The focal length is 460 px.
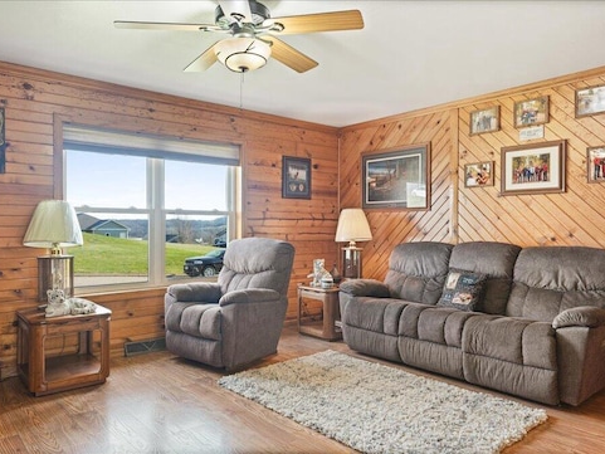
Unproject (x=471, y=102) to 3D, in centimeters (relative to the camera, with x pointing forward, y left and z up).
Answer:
(455, -163, 121)

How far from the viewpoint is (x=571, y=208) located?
3930 millimetres

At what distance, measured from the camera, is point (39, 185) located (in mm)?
3635

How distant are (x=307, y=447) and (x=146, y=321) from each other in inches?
92.8

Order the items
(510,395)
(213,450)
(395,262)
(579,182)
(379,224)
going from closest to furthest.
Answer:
1. (213,450)
2. (510,395)
3. (579,182)
4. (395,262)
5. (379,224)

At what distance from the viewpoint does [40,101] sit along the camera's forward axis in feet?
12.0

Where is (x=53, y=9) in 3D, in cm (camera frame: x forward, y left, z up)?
(261, 143, 125)

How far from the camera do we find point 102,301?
13.0ft

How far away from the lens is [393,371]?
3.62 m

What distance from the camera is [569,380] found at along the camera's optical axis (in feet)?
9.62

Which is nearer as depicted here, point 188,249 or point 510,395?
point 510,395

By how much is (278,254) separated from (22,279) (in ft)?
6.74

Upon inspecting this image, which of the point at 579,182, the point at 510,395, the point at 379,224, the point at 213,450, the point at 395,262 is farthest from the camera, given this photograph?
the point at 379,224

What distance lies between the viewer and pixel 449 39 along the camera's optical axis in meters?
3.10

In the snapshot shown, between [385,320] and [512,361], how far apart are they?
1040 mm

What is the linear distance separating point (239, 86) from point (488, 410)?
10.5 ft

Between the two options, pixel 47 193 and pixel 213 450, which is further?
pixel 47 193

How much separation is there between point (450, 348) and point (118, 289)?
2872 millimetres

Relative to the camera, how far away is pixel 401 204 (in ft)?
17.2

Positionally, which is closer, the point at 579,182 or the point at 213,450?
the point at 213,450

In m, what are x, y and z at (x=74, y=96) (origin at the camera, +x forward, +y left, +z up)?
(3.83, 1.91, 1.10)

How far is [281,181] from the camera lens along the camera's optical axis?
17.6 ft

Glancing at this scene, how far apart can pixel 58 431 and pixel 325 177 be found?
4.06 meters
